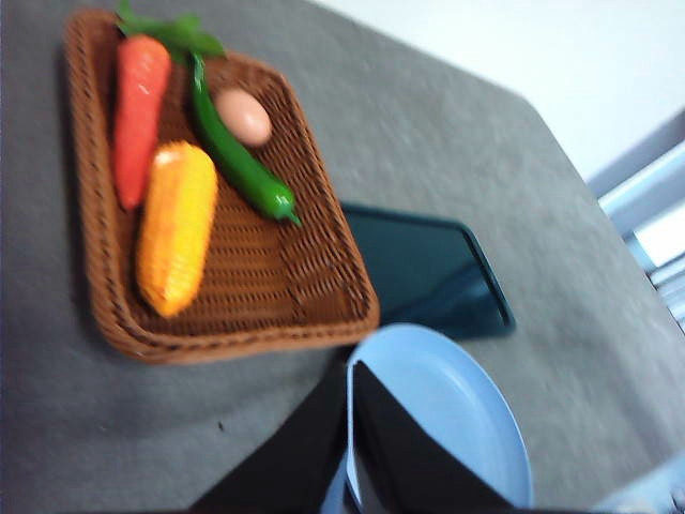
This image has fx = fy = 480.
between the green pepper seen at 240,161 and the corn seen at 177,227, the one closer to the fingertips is the corn.
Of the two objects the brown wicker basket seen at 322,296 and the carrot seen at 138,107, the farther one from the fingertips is the carrot.
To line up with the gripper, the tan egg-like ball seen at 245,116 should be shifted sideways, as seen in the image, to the right.
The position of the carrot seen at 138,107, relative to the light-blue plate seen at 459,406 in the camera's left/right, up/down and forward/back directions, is 10.1 inches to the left, 9.8 inches up and 3.7 inches back.
